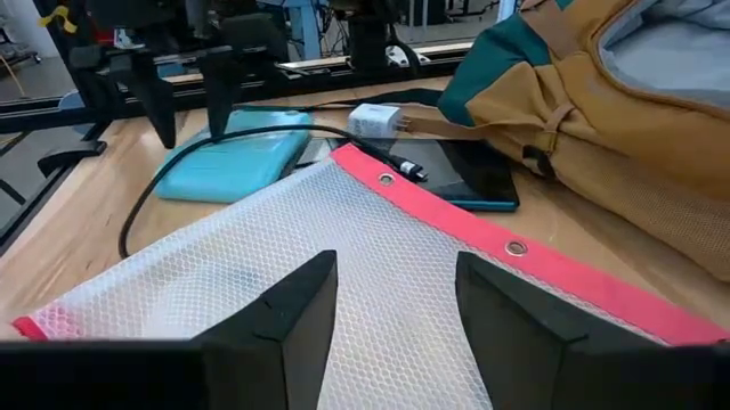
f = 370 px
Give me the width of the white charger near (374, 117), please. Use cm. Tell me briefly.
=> The white charger near (374, 117) is roughly 5.2 centimeters across.
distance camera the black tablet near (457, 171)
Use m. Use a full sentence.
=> The distance from the camera to the black tablet near (457, 171) is 0.317 meters.
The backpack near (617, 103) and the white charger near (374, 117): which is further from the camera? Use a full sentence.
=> Of the backpack near (617, 103) and the white charger near (374, 117), the more distant from the viewpoint is the white charger.
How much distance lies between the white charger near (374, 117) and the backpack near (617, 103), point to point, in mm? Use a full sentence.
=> The real-world distance between the white charger near (374, 117) and the backpack near (617, 103) is approximately 203 millimeters.
